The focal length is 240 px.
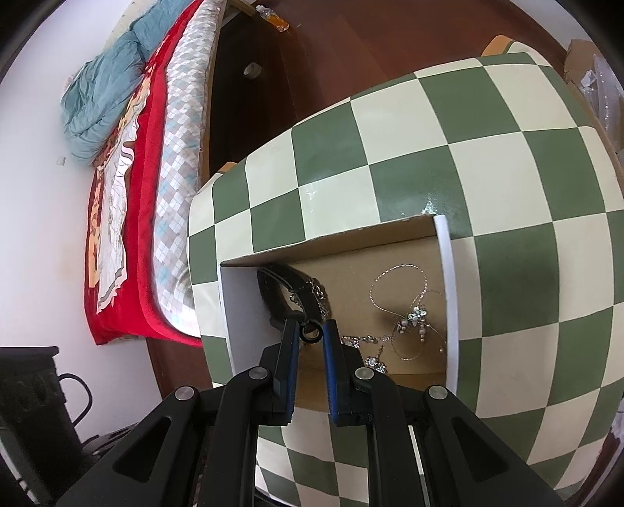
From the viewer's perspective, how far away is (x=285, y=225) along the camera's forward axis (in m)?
0.251

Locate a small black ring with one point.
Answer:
(311,332)

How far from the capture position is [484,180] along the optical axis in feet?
0.478

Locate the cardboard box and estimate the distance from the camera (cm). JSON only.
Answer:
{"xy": [444, 273], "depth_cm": 10.8}

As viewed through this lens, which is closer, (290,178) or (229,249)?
(290,178)

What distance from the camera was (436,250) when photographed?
170 mm

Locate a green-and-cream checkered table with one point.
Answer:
(507,137)

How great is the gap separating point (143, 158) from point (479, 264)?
649 mm

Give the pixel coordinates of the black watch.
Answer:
(287,291)

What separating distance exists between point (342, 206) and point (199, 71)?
0.669 m

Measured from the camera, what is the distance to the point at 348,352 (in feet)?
0.313

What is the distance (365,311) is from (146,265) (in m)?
0.399

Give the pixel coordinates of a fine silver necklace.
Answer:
(402, 296)

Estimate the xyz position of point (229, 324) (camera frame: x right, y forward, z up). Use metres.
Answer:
(-0.072, 0.200, -0.053)

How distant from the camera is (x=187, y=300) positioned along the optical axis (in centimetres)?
37.7

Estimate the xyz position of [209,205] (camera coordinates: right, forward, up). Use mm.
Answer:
(-151, 330, 88)

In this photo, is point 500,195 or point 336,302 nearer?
point 500,195

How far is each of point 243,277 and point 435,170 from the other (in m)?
0.196

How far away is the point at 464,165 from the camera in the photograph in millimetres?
154

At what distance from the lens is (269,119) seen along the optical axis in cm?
85.9

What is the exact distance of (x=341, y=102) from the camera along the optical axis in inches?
8.43

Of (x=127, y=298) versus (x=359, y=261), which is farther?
(x=127, y=298)
